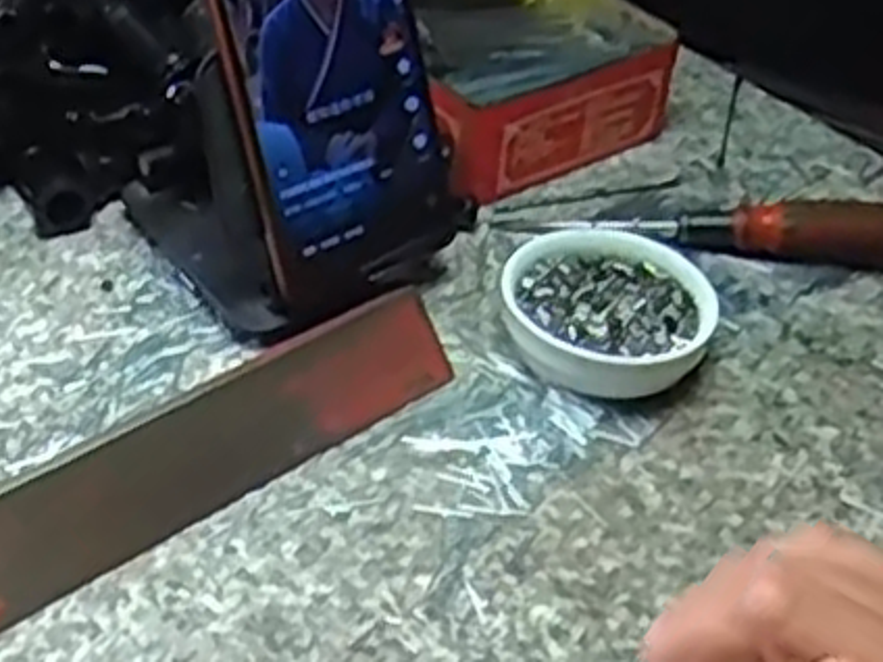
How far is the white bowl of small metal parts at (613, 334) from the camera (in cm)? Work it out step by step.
Edge pixels: (501, 312), (720, 312)
Real size ≈ 7.7 cm
Apparent size = 720 - 501 = 219 px
Focal length ≈ 1280 px
Distance = focal length · real size / apparent size = 1280 · 7.7 / 219 = 45.0 cm
